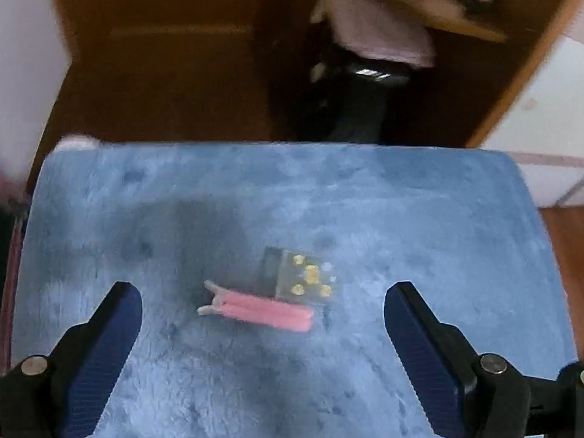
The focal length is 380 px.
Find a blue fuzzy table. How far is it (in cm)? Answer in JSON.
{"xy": [197, 392], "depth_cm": 29.8}
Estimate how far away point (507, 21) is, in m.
0.617
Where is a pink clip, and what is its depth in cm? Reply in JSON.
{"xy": [259, 313], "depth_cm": 32.7}
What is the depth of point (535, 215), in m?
0.427
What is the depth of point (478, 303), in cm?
35.9
